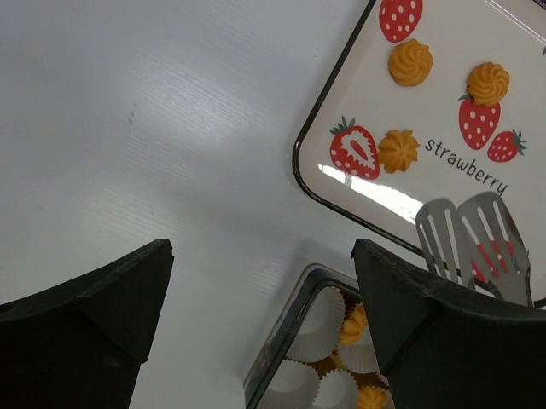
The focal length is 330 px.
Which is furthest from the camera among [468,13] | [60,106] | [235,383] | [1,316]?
[235,383]

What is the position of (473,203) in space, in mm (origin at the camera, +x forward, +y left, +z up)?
(355, -213, 6)

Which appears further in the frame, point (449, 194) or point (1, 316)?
point (449, 194)

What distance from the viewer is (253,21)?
296 millimetres

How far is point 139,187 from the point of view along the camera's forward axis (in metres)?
0.31

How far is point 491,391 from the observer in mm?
61

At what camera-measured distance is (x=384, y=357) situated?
113mm

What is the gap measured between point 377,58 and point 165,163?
0.730ft

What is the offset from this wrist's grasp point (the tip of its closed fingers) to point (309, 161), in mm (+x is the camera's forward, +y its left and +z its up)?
(176, -39, 63)

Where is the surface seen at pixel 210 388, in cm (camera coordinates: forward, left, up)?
(36.4, 7.2, -19.7)

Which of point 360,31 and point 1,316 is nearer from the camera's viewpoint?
point 1,316

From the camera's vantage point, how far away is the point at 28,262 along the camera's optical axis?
313mm

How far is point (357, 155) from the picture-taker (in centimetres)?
33.0

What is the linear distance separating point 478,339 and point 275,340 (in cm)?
29.4

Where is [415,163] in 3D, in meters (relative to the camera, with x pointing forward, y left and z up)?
(0.338, -0.143, 0.047)

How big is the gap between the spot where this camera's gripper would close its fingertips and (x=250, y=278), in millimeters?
203

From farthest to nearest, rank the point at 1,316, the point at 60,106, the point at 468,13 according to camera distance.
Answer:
the point at 468,13 → the point at 60,106 → the point at 1,316

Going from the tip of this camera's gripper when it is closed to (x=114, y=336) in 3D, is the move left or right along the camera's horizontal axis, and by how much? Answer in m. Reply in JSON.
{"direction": "left", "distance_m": 0.042}

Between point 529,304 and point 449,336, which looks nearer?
point 449,336

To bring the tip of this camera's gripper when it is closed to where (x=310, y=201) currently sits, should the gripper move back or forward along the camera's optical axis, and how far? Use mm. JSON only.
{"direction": "forward", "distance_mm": 186}

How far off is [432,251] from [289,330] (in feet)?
0.58

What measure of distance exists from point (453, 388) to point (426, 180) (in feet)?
1.00

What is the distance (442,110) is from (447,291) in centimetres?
29.9

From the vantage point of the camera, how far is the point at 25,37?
0.28 m

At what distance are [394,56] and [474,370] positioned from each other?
1.017ft

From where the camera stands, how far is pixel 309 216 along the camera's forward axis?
1.111ft

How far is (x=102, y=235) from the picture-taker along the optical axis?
0.32 meters
